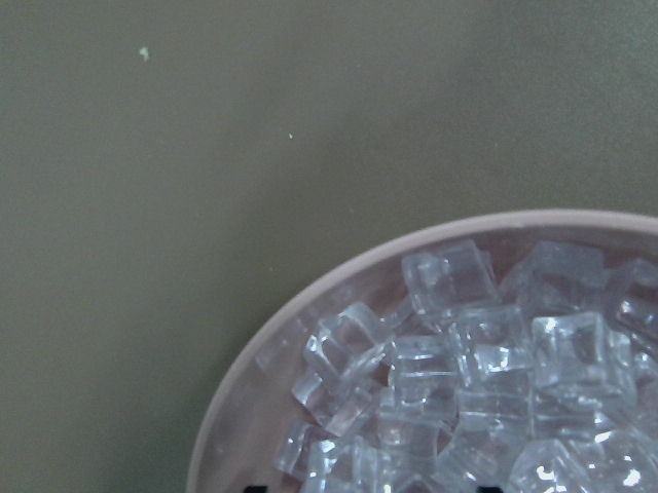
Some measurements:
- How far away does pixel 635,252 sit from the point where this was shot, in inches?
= 5.4
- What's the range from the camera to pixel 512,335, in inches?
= 5.9
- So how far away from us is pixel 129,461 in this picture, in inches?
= 10.4
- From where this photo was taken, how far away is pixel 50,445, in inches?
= 10.8
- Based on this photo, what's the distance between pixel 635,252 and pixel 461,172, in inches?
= 3.2
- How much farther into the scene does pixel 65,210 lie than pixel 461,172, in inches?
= 1.9
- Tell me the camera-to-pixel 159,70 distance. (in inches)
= 9.1
